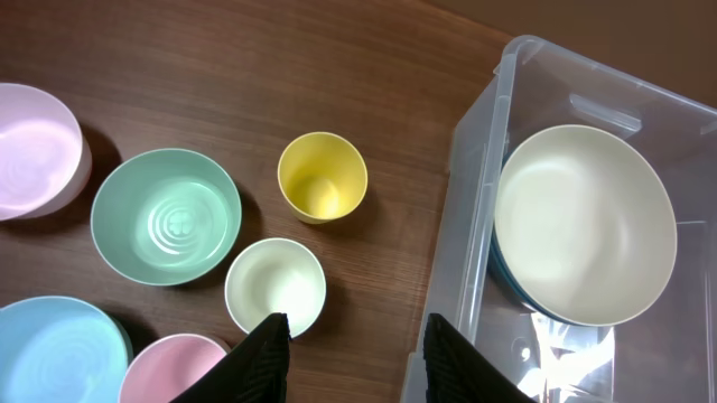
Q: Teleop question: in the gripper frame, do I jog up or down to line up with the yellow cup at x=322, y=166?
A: down
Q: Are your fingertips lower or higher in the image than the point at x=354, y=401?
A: higher
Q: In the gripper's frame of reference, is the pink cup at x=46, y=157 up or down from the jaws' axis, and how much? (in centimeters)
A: 4.0 centimetres down
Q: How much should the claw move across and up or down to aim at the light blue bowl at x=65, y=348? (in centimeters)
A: 25.4 centimetres to the left; 17.8 centimetres down
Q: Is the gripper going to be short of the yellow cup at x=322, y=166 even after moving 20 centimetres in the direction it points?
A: yes
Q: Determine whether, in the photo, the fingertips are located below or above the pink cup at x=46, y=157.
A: below
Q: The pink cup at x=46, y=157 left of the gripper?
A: yes
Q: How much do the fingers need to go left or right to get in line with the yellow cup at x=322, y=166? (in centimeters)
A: 3.9 centimetres to the left
